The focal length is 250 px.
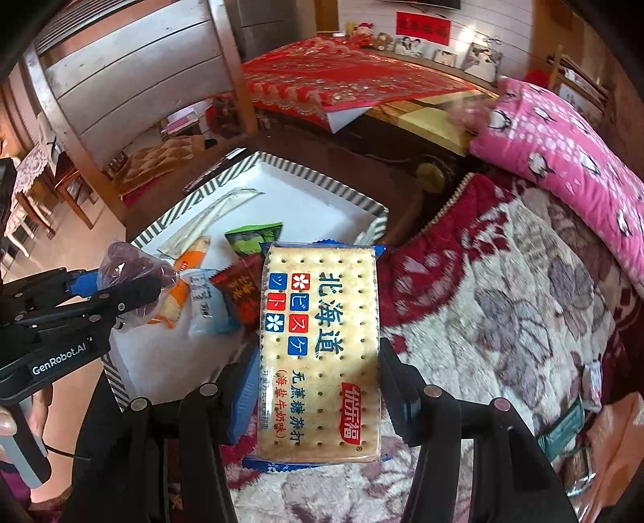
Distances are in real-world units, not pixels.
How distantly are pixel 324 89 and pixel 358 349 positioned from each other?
71.0 cm

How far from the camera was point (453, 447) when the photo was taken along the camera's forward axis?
0.05 m

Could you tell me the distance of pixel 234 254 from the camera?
0.27 metres

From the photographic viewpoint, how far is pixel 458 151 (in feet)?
1.25

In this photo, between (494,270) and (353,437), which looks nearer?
(353,437)

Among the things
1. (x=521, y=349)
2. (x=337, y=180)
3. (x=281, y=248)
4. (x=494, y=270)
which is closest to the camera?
(x=281, y=248)

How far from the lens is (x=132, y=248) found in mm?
145

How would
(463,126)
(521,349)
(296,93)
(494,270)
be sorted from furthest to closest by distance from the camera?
(296,93), (463,126), (494,270), (521,349)

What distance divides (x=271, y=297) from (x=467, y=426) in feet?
0.33

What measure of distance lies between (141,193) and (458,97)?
1112mm

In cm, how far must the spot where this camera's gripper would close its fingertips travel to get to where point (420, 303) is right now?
14.9

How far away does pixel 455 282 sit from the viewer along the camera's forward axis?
0.803 ft

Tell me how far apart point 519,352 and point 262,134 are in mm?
557

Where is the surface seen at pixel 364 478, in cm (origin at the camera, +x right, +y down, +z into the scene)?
(3.9, 16.9, 15.4)

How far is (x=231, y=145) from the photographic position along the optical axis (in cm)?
43.2

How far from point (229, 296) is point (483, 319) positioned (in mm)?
249

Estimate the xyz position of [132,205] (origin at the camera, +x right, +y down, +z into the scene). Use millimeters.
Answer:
(-365, -141, 371)

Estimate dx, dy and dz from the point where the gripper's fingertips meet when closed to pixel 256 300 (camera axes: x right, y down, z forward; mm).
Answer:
(-53, -17, 75)

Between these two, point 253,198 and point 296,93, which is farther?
point 296,93

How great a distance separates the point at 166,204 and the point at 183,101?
20.2 cm

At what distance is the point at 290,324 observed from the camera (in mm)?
111

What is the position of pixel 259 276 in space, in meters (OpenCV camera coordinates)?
(-0.052, -0.001, 0.215)

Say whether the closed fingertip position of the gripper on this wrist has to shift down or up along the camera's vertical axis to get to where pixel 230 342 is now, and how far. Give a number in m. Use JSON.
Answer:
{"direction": "down", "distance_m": 0.025}

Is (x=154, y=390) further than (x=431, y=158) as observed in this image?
No

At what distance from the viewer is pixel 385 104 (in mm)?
462

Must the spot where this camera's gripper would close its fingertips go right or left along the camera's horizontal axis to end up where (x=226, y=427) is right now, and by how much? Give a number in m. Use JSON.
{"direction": "left", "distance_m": 0.031}

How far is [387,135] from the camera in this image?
1.651ft
